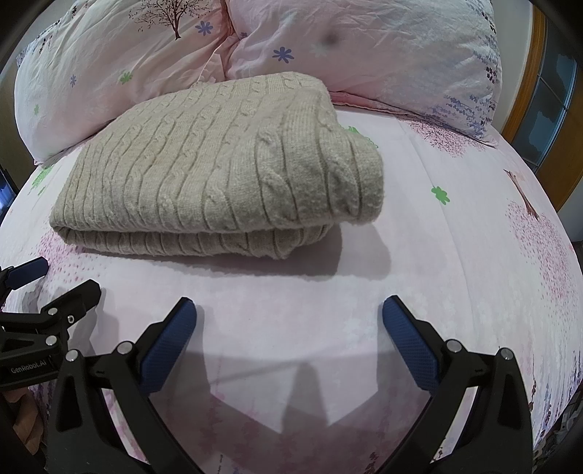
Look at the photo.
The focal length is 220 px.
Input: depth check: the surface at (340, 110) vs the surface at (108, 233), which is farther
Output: the surface at (340, 110)
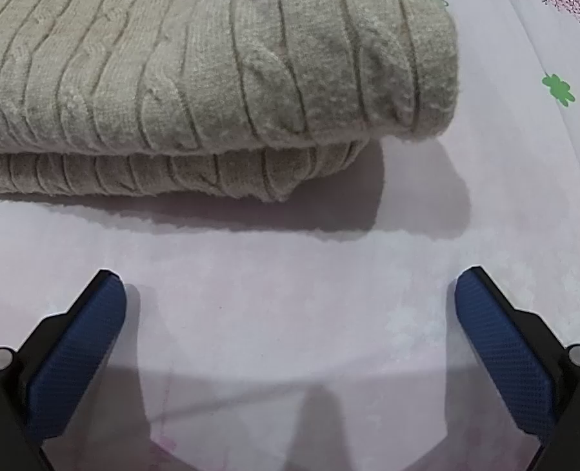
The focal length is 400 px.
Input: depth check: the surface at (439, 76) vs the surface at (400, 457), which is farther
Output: the surface at (400, 457)
